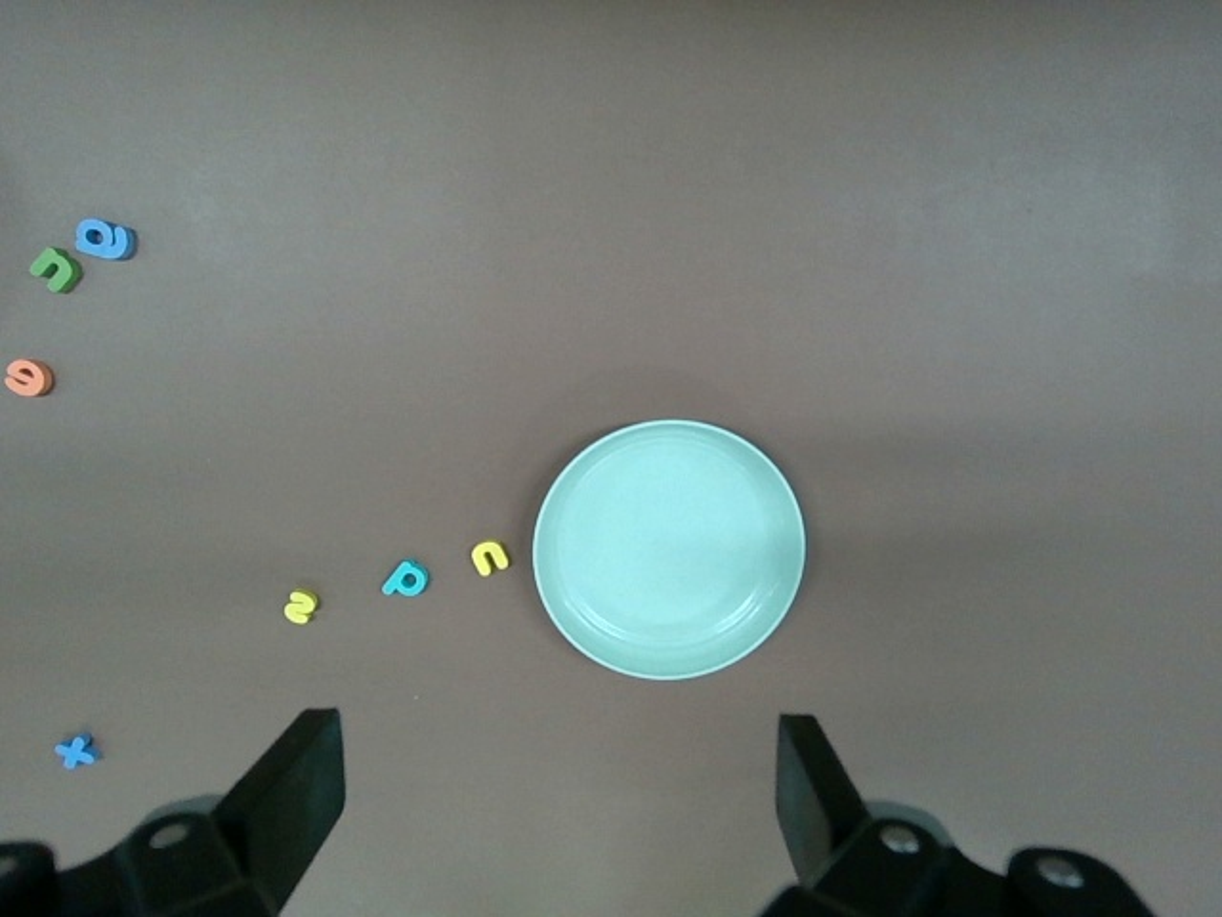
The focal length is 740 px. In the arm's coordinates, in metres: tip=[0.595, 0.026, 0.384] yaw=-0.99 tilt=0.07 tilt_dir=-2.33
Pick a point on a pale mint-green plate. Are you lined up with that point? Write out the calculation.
Pale mint-green plate: pixel (669, 533)
Going straight down, the gripper lands at: (586, 453)
Gap right in the image ≈ 0.060 m
Gap up in the image ≈ -0.067 m
Image right, in the arm's axes = (cos(yaw), sin(yaw)) = (cos(-0.99), sin(-0.99)) = (0.549, -0.836)
Image up, in the arm's axes = (-sin(yaw), cos(yaw)) = (0.836, 0.549)
Move = gap right × image right + gap up × image up = 0.060 × (0.549, -0.836) + (-0.067) × (0.836, 0.549) = (-0.023, -0.087) m
Goal = tip + move = (0.595, 0.026) + (-0.023, -0.087) = (0.572, -0.061) m
Length of the move = √((-0.023)² + (-0.087)²) = 0.090 m
Lined up (within 0.02 m)? 0.090 ≥ 0.02, so no
